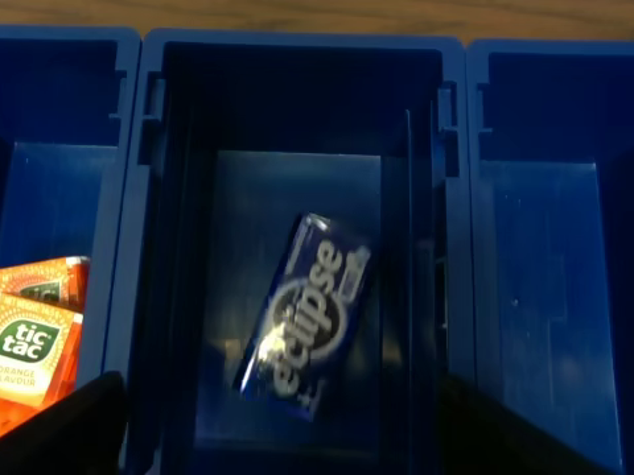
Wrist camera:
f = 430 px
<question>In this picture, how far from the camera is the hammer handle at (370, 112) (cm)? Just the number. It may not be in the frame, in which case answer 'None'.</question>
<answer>None</answer>
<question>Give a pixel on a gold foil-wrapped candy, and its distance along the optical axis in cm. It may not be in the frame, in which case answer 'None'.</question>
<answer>None</answer>
<question>please estimate depth for the orange mint box at (17, 356)
Report lengths in cm. Just the number. It may not be in the frame, in which case answer 'None'.</question>
<answer>14.3</answer>
<question>Is there a blue tray in view?</question>
<answer>Yes.</answer>
<question>Is the surface at (359, 223) farther from the camera than the dark blue candy pack? It may not be in the frame, in which case answer 'None'.</question>
<answer>Yes.</answer>
